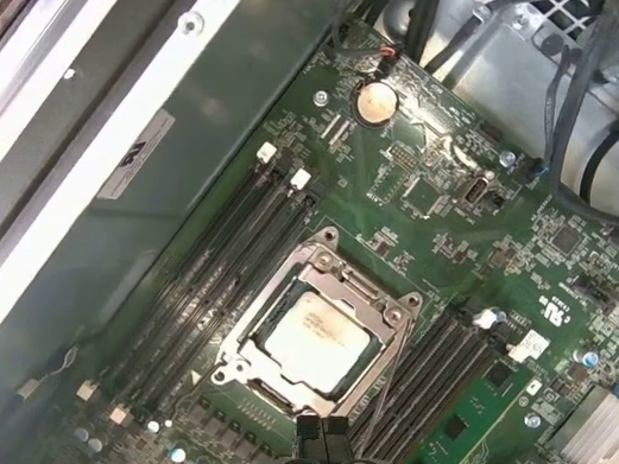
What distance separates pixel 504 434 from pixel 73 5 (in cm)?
33.5

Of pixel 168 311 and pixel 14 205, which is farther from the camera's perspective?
pixel 168 311

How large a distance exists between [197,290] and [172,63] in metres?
0.163

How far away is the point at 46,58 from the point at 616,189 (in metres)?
0.325

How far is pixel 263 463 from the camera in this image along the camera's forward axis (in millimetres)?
242

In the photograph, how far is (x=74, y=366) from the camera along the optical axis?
0.767 feet

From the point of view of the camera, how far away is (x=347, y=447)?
0.128m

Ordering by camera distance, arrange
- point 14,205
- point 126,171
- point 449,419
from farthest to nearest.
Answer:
point 449,419
point 126,171
point 14,205

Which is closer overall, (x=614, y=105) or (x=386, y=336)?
(x=386, y=336)

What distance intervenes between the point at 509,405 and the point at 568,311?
69 mm

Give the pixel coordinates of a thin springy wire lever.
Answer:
(391,374)

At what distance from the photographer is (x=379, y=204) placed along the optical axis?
24.6 centimetres

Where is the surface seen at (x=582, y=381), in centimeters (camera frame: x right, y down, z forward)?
(14.5, 7.9, 24.9)

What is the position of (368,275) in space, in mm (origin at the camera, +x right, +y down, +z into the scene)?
(31, 23, 247)

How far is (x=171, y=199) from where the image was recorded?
0.197 meters

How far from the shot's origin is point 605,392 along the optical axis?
0.802 ft

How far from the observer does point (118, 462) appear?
0.242 meters

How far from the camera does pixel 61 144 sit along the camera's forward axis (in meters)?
0.092

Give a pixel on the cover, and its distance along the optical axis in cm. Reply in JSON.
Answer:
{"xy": [362, 291], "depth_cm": 24.1}
